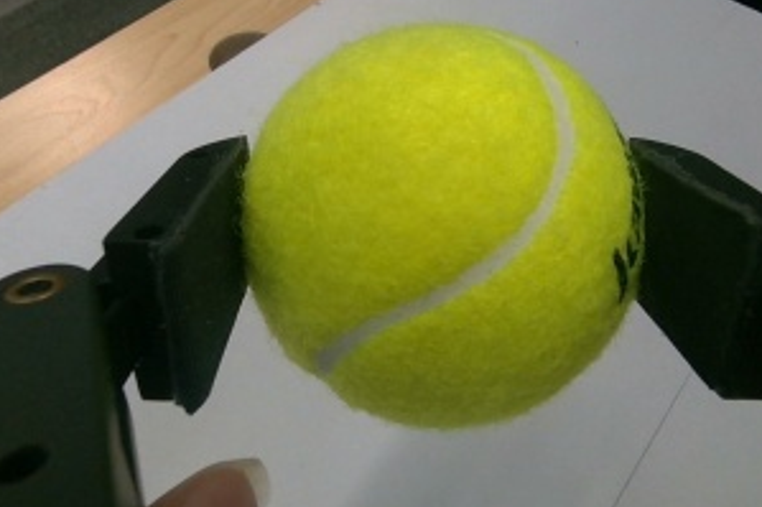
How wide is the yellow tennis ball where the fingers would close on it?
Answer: Side to side, the width of the yellow tennis ball is about 6.7 centimetres.
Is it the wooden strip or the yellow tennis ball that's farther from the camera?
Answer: For the wooden strip versus the yellow tennis ball, the deeper object is the wooden strip.
